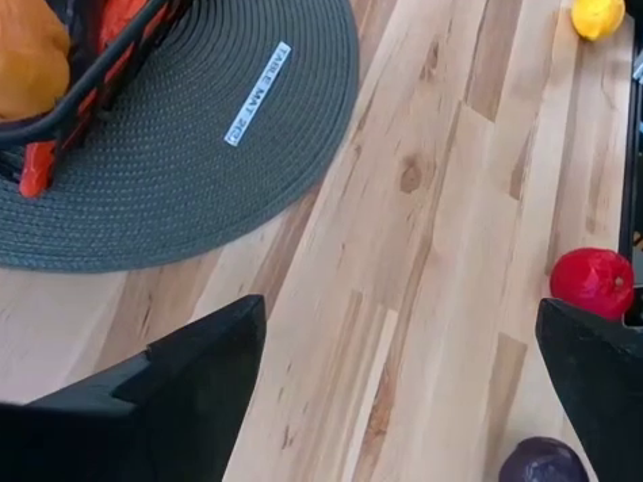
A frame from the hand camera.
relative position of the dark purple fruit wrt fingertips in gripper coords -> The fingertips need to go 10.7 centimetres right, 18.4 centimetres down and 13.0 centimetres forward.
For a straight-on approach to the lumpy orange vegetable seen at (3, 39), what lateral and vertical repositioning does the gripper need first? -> It needs 12.8 centimetres left and 6.9 centimetres up.
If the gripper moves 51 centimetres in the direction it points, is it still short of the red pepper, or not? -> No.
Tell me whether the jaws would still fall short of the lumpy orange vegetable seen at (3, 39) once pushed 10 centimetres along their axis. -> No.
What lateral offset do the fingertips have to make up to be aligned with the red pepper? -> 16.6 centimetres right, more or less.
